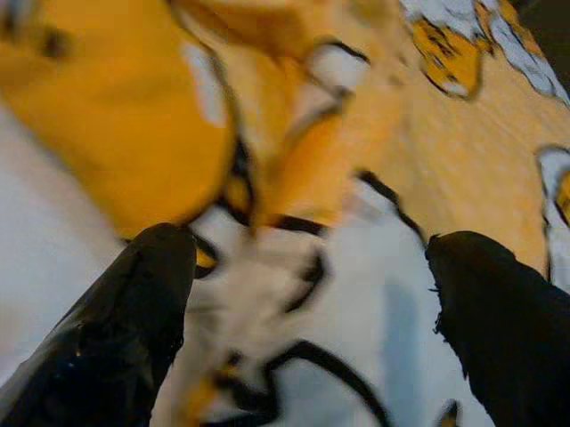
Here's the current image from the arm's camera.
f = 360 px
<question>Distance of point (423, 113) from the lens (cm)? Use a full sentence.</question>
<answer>In this image, the depth of point (423, 113) is roughly 31.3 cm.</answer>
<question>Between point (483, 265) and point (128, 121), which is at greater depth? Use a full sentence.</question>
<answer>Ranking point (483, 265) and point (128, 121) by depth, the farther comes out as point (128, 121).</answer>
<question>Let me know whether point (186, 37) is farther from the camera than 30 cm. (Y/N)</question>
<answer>N.</answer>
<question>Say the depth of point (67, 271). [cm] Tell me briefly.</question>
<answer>In camera coordinates, point (67, 271) has a depth of 14.9 cm.</answer>
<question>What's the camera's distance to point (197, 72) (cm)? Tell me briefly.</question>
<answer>Point (197, 72) is at a depth of 16.9 cm.</answer>
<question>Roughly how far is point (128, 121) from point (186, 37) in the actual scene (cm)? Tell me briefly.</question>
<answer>The estimated distance from point (186, 37) to point (128, 121) is 5.9 cm.</answer>
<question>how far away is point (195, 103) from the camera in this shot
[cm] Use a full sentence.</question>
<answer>The distance between the camera and point (195, 103) comes out to 16.2 cm.</answer>
